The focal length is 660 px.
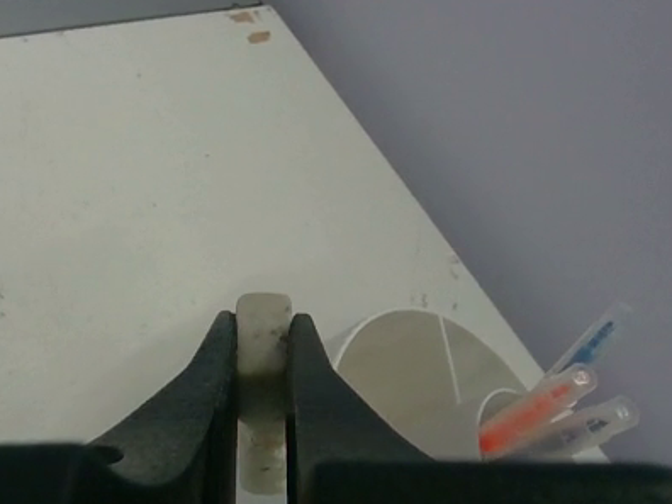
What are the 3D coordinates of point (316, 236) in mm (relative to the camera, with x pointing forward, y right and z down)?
(411, -13, -9)

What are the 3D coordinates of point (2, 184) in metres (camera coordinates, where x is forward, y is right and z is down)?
(0.276, -0.144, -0.029)

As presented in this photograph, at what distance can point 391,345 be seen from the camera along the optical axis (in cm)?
27.3

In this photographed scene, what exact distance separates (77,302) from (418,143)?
349mm

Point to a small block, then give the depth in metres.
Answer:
[263, 324], 0.135 metres

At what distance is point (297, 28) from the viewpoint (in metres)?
0.56

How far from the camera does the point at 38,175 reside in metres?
0.29

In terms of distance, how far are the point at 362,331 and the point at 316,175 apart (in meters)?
0.21

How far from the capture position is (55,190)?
0.961 ft

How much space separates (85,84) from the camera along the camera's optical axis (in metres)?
0.34

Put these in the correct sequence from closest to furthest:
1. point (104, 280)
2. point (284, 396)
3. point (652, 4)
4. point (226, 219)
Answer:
1. point (284, 396)
2. point (104, 280)
3. point (226, 219)
4. point (652, 4)

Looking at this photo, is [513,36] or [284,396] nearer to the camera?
[284,396]

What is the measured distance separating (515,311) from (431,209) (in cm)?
10.9

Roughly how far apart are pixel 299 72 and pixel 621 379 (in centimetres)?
35.4

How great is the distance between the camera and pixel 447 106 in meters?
0.53

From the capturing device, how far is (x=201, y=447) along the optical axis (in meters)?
0.08

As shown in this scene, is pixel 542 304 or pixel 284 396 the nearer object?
pixel 284 396

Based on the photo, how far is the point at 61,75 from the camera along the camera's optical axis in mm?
331
